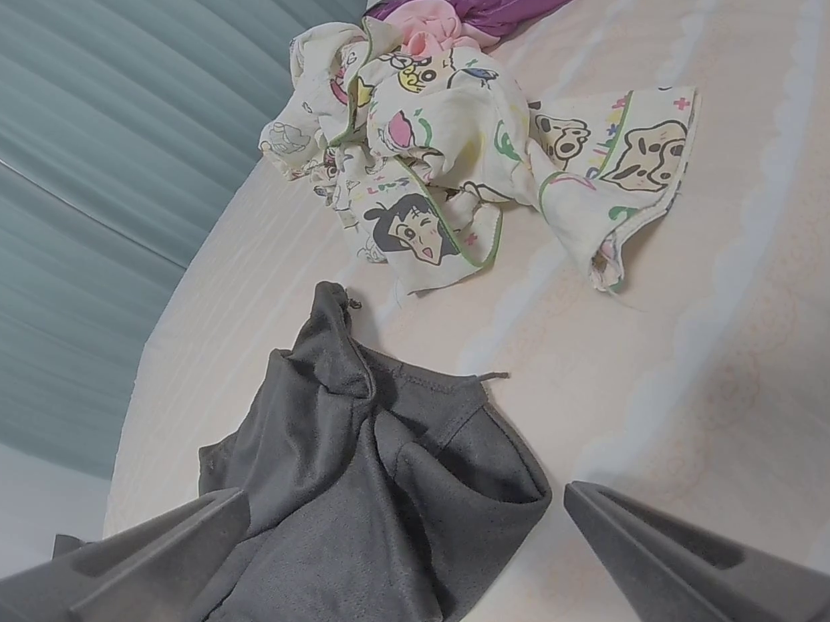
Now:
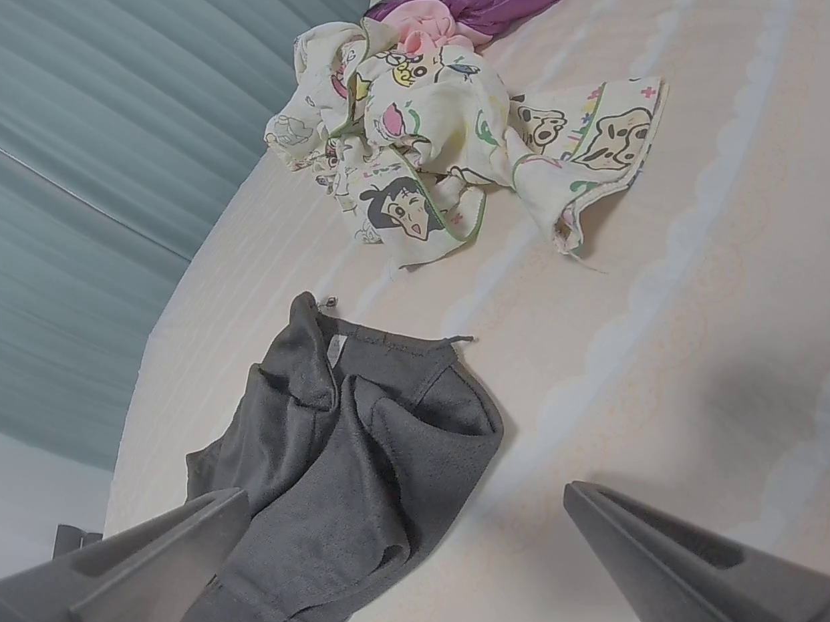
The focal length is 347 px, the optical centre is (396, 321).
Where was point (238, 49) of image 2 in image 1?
[233, 52]
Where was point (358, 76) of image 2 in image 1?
[360, 80]
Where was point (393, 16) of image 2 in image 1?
[396, 16]
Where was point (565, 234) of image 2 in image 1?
[601, 268]
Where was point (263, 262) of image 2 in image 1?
[259, 276]
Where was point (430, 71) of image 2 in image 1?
[441, 75]
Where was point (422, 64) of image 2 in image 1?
[431, 68]
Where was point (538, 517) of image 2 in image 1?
[571, 586]
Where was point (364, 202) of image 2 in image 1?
[369, 222]
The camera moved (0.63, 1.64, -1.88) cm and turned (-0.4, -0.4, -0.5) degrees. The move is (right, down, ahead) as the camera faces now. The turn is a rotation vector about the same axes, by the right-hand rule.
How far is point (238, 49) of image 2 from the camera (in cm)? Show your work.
Same point in image 1: (233, 52)
Lens distortion: too large to triangulate
Estimated depth ≈ 114.7 cm
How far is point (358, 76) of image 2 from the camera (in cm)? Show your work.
Same point in image 1: (360, 80)
Lens distortion: too large to triangulate
Estimated depth ≈ 22.2 cm
